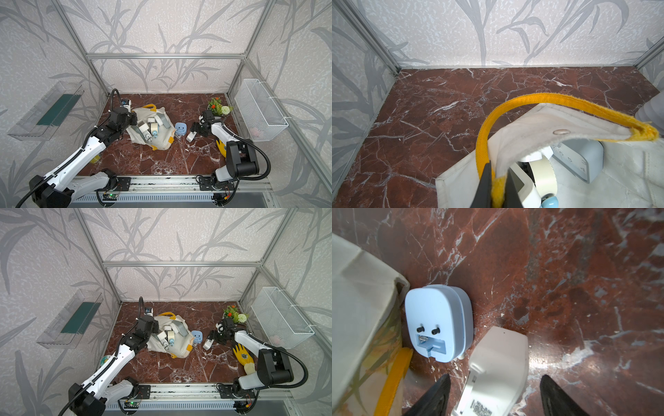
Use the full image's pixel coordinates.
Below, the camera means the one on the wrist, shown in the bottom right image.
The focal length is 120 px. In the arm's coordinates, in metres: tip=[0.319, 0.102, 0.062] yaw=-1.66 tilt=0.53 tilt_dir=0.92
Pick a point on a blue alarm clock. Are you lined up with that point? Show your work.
Blue alarm clock: at (437, 323)
Spot straight below the gripper: (514, 349)
Error right in the picture: about -0.081 m
Error up in the picture: about 0.030 m
Picture right, in the arm's axes = (cos(yaw), sin(yaw)) = (cos(-1.66), sin(-1.66)) = (-0.089, -0.996)
Picture up, in the arm's axes = (-sin(yaw), cos(yaw)) = (0.996, -0.089)
Move = error right * picture right + error up * picture up = -0.081 * (-0.089, -0.996) + 0.030 * (0.996, -0.089) = (0.037, 0.078) m
Target = tip + move = (0.319, 0.102) + (0.037, 0.078) = (0.356, 0.180) m
Distance to move = sqrt(0.037^2 + 0.078^2) = 0.086 m
Lined up (within 0.02 m)? 0.086 >= 0.02, so no
